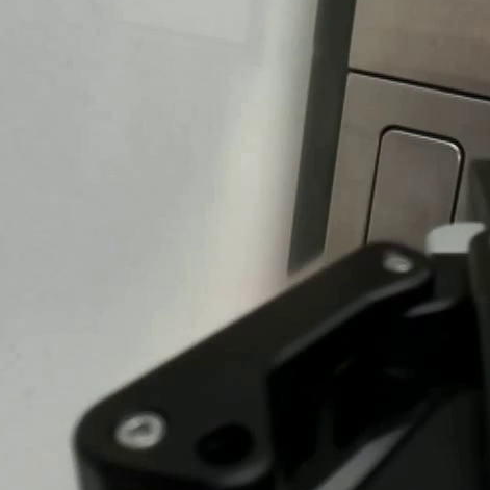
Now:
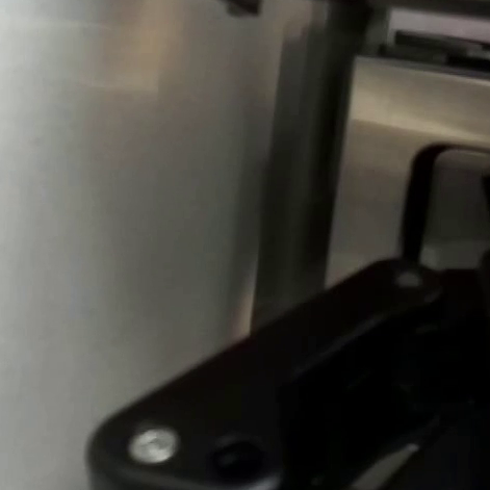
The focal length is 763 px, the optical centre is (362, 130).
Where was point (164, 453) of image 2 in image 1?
on the gripper
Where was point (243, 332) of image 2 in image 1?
on the gripper
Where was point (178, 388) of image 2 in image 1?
on the gripper
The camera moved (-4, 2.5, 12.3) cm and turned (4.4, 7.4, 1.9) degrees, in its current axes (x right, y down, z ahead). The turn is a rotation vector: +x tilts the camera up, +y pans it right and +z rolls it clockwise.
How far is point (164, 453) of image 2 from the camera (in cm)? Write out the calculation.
Same point in image 1: it moves with the camera, so can't triangulate
Estimated depth ≈ 8.5 cm
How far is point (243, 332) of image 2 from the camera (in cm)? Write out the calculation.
Same point in image 1: it moves with the camera, so can't triangulate
Estimated depth ≈ 10.4 cm
